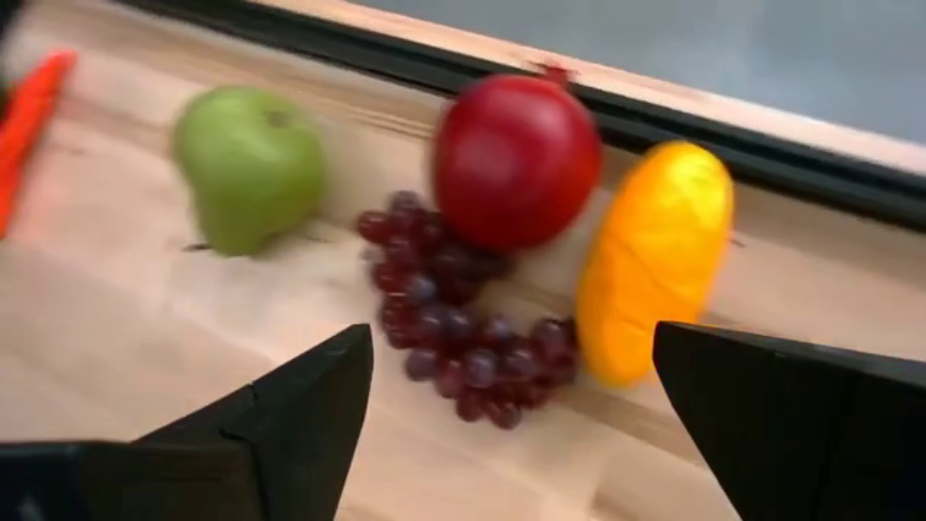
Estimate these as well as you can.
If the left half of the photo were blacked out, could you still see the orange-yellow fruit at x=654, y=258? yes
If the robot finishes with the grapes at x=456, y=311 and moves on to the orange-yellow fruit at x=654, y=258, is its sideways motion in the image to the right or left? right
